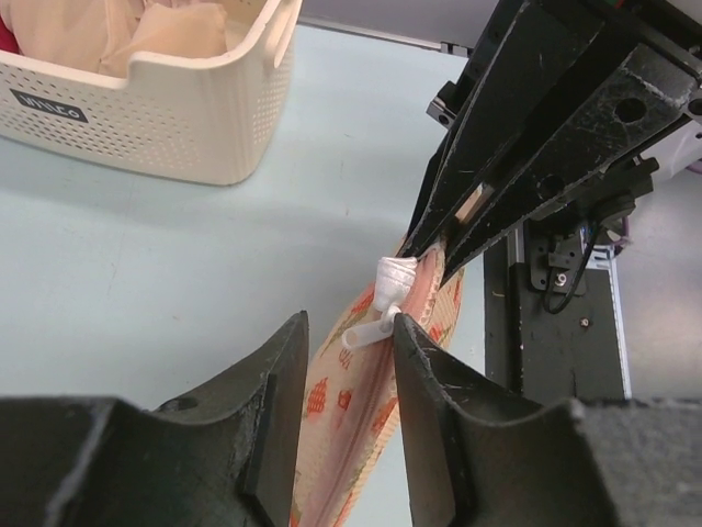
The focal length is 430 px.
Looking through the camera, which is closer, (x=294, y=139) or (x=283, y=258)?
(x=283, y=258)

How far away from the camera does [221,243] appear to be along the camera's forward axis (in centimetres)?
45.7

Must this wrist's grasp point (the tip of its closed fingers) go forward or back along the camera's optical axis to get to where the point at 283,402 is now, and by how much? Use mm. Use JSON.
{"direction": "back", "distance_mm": 58}

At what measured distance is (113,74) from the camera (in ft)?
1.269

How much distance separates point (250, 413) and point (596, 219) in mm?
441

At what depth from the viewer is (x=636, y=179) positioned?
1.246ft

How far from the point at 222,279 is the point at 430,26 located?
1.555ft

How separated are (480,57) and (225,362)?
355mm

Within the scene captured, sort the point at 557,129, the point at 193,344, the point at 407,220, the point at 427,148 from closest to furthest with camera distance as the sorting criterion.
the point at 557,129
the point at 193,344
the point at 407,220
the point at 427,148

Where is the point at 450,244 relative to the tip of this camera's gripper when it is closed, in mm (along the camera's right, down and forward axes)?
(40, -27, 24)

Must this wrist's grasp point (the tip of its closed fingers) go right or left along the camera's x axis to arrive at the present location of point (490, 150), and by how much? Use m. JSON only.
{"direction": "right", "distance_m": 0.050}

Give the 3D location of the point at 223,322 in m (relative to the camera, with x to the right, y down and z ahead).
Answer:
(-0.132, 0.056, 0.431)

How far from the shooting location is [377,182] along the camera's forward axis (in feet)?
1.675

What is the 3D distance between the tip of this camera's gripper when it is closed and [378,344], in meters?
0.015

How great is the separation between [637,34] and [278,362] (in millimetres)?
131

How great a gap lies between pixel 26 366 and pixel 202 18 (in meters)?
0.373

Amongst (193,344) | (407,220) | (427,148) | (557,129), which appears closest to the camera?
(557,129)

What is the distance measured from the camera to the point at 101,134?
0.396m

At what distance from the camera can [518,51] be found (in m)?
0.130

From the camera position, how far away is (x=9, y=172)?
1.468 feet

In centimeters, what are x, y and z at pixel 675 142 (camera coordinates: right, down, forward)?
(27.5, -10.7, 36.4)

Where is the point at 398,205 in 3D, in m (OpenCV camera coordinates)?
(0.052, -0.072, 0.505)

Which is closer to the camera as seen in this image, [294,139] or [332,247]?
[332,247]

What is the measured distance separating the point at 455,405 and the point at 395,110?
532mm

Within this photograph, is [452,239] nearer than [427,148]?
Yes

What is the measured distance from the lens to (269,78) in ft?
1.297

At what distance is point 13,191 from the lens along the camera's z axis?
44.2 cm
